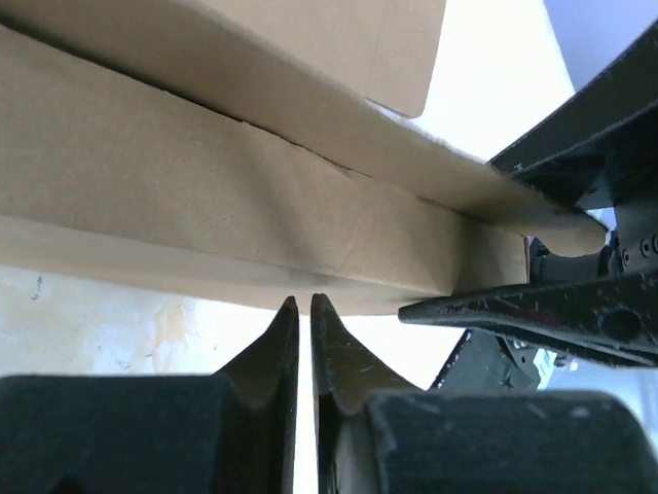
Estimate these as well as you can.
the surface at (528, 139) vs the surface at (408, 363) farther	The surface at (408, 363).
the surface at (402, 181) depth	13 cm.
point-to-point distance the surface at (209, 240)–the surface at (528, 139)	10 cm.
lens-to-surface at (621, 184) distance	14 cm.
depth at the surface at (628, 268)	15 cm.
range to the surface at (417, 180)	13 cm.
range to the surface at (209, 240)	9 cm.
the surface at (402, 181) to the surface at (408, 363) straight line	23 cm.
